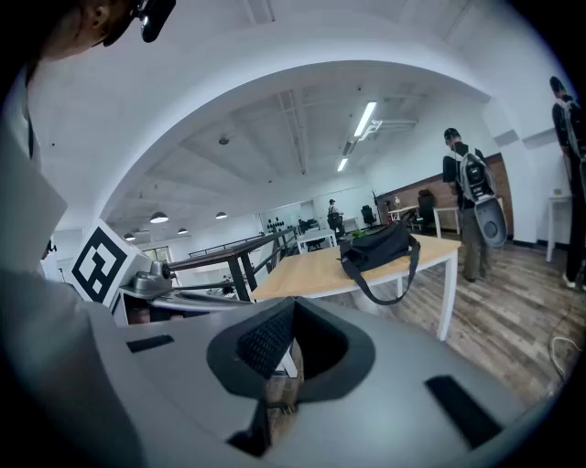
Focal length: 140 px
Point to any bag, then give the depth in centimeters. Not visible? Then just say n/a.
(377,250), 62 centimetres
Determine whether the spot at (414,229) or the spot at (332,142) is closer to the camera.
When the spot at (414,229) and the spot at (332,142) are compared by distance to the camera, the closer is the spot at (414,229).
